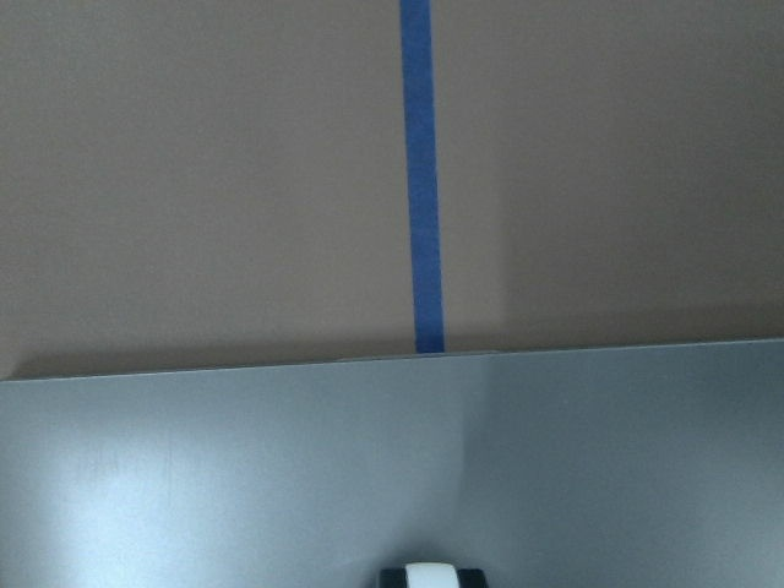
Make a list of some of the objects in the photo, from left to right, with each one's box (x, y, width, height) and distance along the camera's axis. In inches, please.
1. gray metal panel: [0, 341, 784, 247]; 8.0 in
2. blue tape strip: [401, 0, 44, 353]; 7.8 in

